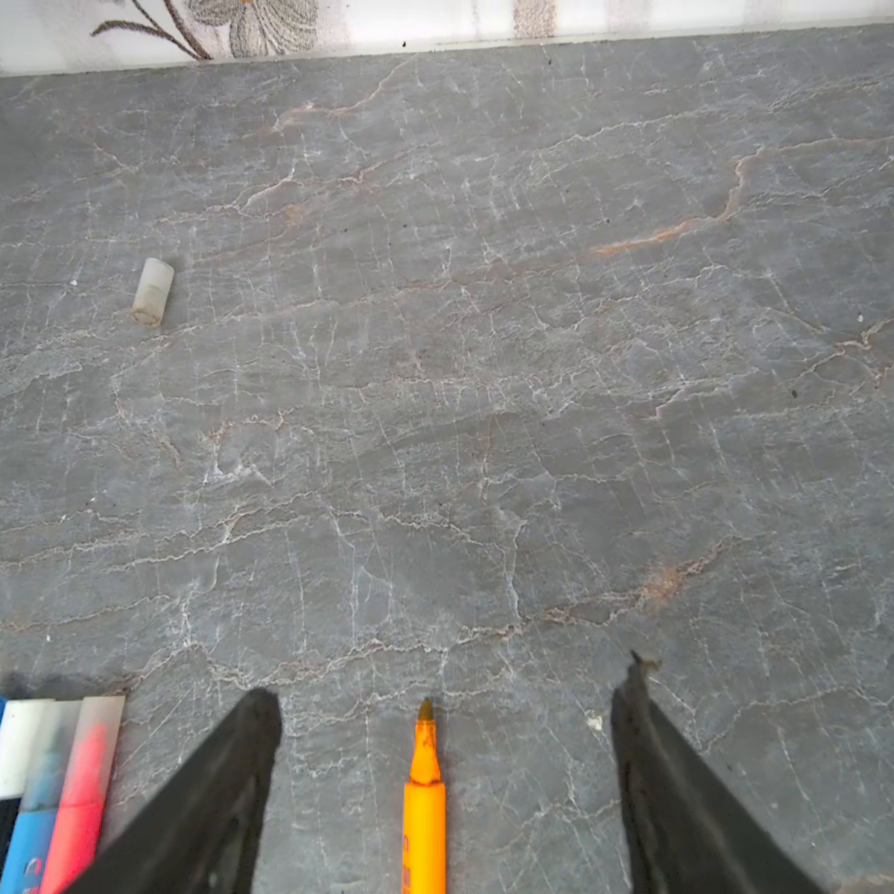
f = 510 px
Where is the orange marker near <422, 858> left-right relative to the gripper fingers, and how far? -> left: 4 millimeters
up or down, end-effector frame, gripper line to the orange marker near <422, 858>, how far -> down: 108 millimeters
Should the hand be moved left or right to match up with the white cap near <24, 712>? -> left
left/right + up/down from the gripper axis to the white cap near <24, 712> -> left: 167 millimeters, down: 99 millimeters
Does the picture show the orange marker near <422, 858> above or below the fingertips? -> below
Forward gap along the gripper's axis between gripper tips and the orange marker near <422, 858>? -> about 30 millimeters
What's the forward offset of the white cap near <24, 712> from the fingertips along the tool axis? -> about 73 millimeters
